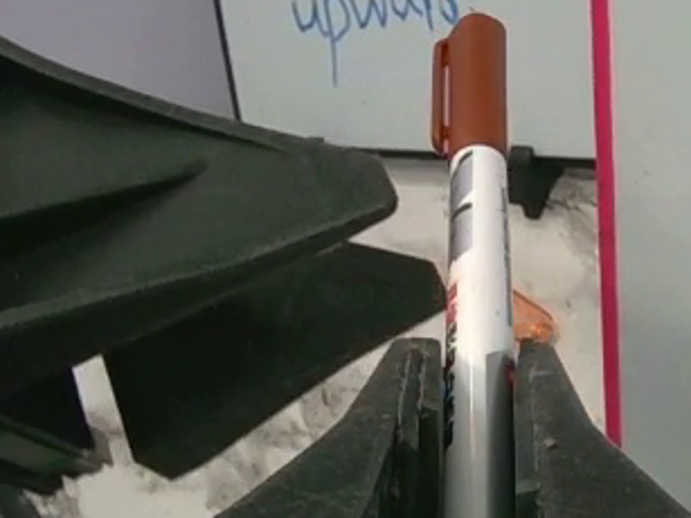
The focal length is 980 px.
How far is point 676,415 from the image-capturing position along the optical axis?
0.293 meters

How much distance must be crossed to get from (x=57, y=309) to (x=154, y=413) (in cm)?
6.5

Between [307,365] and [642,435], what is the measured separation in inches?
5.50

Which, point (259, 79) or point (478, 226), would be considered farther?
point (259, 79)

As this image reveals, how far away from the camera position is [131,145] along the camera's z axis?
187mm

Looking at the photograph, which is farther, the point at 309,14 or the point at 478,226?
the point at 309,14

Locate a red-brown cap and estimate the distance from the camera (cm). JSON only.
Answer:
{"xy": [469, 79], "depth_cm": 18.4}

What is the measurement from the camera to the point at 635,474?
88mm

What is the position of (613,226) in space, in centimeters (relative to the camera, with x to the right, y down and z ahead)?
(8.2, -1.0, 28.8)

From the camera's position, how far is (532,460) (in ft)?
0.306

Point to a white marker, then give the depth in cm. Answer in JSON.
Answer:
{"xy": [471, 300], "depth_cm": 14.8}

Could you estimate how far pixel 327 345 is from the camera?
0.219 meters

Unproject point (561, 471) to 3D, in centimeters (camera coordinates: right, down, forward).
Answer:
(2.0, 2.0, 9.0)

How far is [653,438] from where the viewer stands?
0.303m

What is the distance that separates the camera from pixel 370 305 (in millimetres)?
219

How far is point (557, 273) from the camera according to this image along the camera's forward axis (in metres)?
0.487

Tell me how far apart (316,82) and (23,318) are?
45.3 centimetres

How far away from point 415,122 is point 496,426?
0.451 metres

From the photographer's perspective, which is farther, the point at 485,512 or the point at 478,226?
the point at 478,226
